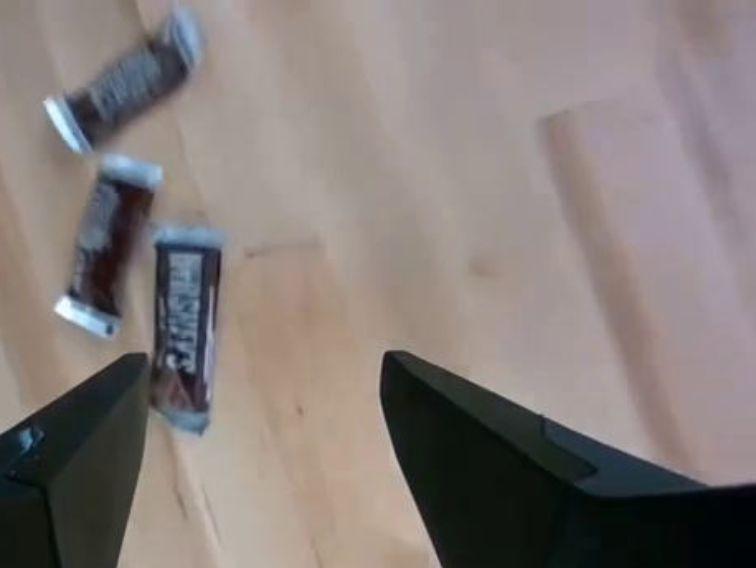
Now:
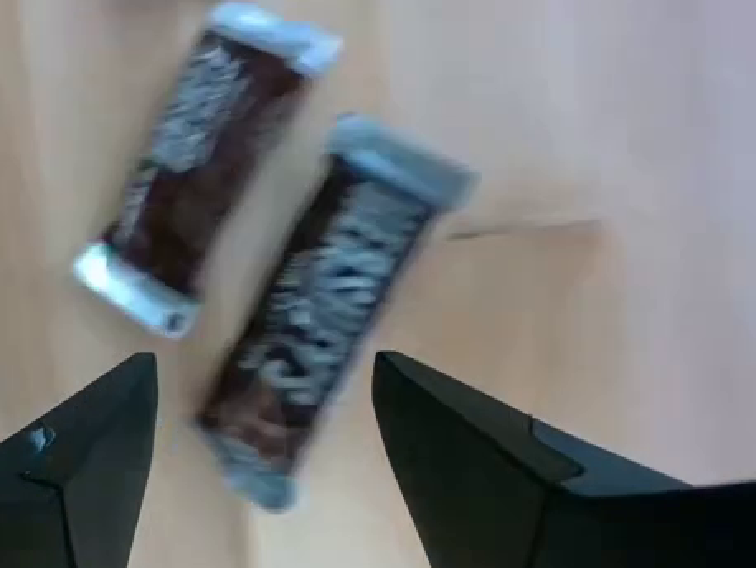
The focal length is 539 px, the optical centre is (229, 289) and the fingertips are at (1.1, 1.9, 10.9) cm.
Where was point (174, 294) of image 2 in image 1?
[107, 315]
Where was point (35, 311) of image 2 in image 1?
[40, 334]
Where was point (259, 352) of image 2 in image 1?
[163, 352]
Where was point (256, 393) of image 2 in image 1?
[169, 375]
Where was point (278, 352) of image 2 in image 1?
[170, 350]
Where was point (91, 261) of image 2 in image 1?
[64, 304]
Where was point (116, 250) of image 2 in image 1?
[74, 297]
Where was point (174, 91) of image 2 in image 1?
[89, 207]
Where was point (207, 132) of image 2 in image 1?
[106, 230]
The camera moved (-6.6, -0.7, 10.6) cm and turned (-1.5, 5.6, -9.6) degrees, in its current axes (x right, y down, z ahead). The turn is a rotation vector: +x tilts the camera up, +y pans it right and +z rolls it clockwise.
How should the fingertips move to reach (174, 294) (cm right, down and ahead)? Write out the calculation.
Same point in image 1: (107, 315)
Lens distortion: small
Corrected for the turn = (107, 315) rotated by (1.5, -5.6, 9.6) degrees = (49, 276)
Disparity in x = 49 - 174 = -125 px
Pixels from centre = 49 - 229 = -180 px
Depth = (focal length * move right - pixels from centre * move ahead) / disparity = (539 * (-6.6) - (-180) * 10.6) / (-125) = (-3557.4 - (-1908)) / (-125) = -1649.4 / (-125) = 13.2 cm
Right of the camera = (x - centre x) * depth / focal length = (174 - 229) * 13.2 / 539 = -1.3 cm
Down from the camera = (y - centre y) * depth / focal length = (294 - 289) * 13.2 / 539 = 0.1 cm
From the fingertips = (right, down, depth) - fingertips = (-1.3, 0.1, 13.2) - (1.1, 1.9, 10.9) = (-2.4, -1.8, 2.3) cm
Between the fingers? no
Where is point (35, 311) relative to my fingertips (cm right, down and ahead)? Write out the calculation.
Same point in image 1: (40, 334)
Lens distortion: small
Corrected for the turn = (40, 334) rotated by (1.5, -5.6, 9.6) degrees = (-25, 283)
Disparity in x = -25 - 35 = -60 px
Pixels from centre = -25 - 229 = -254 px
Depth = (focal length * move right - pixels from centre * move ahead) / disparity = (539 * (-6.6) - (-254) * 10.6) / (-60) = (-3557.4 - (-2692.4)) / (-60) = -865 / (-60) = 14.4 cm
Right of the camera = (x - centre x) * depth / focal length = (35 - 229) * 14.4 / 539 = -5.2 cm
Down from the camera = (y - centre y) * depth / focal length = (311 - 289) * 14.4 / 539 = 0.6 cm
From the fingertips = (right, down, depth) - fingertips = (-5.2, 0.6, 14.4) - (1.1, 1.9, 10.9) = (-6.3, -1.3, 3.5) cm
Between the fingers? no
